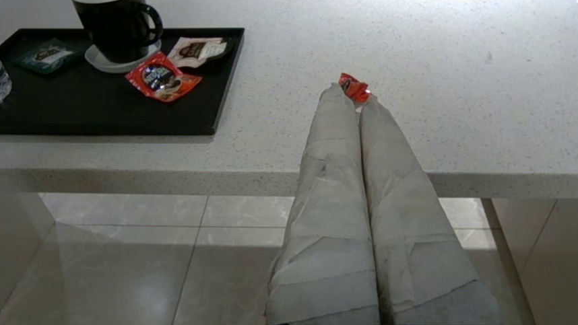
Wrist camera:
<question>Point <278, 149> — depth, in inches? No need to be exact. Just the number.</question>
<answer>19</answer>
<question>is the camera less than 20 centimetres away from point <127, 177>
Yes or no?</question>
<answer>No</answer>
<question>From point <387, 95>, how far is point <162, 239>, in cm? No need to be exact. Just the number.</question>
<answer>112</answer>
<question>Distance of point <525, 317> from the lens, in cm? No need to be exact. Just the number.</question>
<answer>120</answer>
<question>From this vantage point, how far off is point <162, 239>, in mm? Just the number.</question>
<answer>1463</answer>
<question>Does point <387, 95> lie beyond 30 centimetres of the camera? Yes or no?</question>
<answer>Yes</answer>
